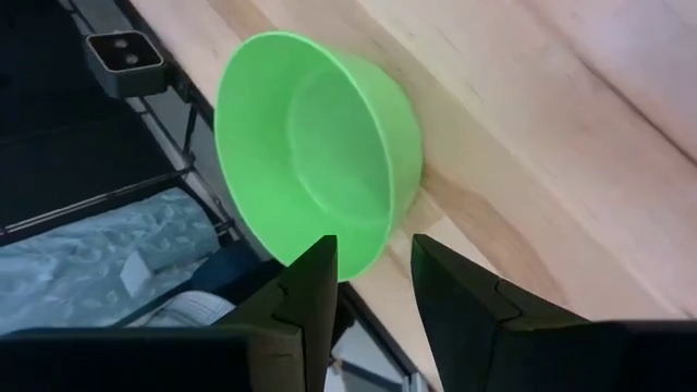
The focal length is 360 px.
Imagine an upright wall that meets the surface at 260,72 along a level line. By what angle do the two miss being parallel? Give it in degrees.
17
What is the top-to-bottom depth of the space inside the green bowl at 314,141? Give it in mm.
45
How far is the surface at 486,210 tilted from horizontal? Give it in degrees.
0
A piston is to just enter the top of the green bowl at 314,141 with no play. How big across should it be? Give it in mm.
112
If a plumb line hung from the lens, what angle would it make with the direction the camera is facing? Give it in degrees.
46
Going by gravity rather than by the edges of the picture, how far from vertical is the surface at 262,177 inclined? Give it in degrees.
14
